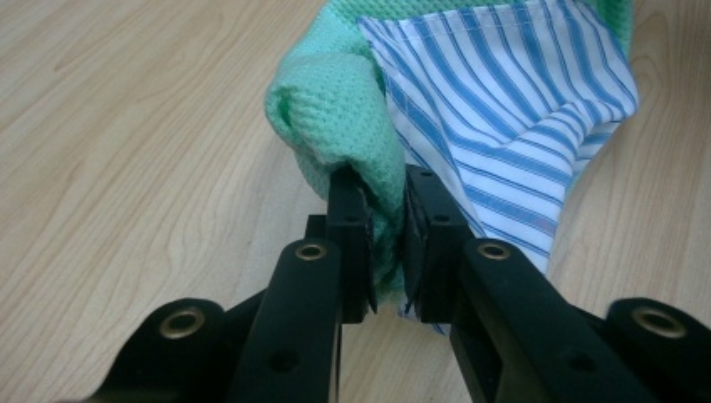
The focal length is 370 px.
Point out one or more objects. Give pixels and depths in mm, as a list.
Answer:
- green fabric (352, 126): 85 mm

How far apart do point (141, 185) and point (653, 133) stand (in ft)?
0.841

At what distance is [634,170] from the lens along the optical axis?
0.172 metres

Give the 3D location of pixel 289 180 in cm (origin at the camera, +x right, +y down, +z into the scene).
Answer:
(-3.2, -1.0, 17.8)

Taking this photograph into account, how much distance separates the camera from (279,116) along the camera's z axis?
9.4cm

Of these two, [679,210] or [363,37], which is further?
[679,210]

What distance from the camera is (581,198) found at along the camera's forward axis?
167mm

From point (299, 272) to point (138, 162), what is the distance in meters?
0.160

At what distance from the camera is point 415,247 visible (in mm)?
84

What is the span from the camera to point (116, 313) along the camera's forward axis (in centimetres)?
15.5

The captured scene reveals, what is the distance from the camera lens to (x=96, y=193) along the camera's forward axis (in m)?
0.180

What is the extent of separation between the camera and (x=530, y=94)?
0.441 ft

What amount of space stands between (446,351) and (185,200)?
136 mm

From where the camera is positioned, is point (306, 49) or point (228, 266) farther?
point (228, 266)

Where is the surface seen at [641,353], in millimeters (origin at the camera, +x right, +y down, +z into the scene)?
(41, 22, 52)

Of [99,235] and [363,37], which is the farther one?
[99,235]

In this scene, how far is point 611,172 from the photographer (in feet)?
0.564

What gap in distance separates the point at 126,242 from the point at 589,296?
0.673 ft
